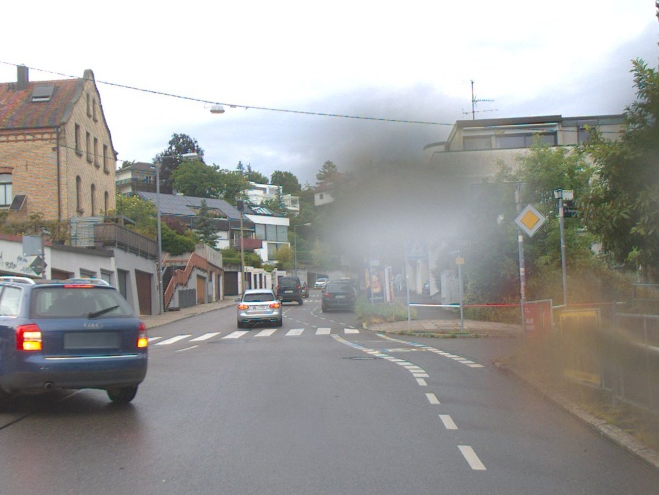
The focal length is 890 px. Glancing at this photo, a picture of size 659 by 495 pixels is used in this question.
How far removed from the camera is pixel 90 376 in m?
9.25

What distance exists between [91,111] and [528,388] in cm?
4848

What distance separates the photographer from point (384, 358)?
17646 mm

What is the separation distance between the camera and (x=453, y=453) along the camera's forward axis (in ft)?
25.7

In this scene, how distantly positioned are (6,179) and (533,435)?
4810 centimetres

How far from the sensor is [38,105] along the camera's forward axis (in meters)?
54.5

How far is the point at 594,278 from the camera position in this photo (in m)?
34.4

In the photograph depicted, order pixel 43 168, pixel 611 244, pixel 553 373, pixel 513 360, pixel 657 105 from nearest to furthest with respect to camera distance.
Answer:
pixel 657 105, pixel 553 373, pixel 611 244, pixel 513 360, pixel 43 168

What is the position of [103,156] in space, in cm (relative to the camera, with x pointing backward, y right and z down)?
(-5895, -1501, -575)

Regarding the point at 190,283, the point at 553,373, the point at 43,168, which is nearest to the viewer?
the point at 553,373

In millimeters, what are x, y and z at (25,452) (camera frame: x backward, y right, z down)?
(-7644, -2649, 1694)

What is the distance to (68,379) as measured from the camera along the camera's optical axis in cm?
917

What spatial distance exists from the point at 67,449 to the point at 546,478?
13.5 ft

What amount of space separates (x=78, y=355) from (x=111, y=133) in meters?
53.7

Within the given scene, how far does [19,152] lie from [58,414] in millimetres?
44995

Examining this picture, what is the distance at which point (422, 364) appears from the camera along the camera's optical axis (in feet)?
53.8

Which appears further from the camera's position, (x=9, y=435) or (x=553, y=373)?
(x=553, y=373)

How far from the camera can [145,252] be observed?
48579mm

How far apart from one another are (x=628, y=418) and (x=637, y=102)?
6256mm

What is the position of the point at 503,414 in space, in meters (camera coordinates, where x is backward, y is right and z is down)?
(-10.36, 2.02, 1.86)

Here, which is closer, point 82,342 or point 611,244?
point 82,342

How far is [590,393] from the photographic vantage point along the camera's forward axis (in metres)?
11.3

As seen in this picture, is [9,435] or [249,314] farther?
[249,314]
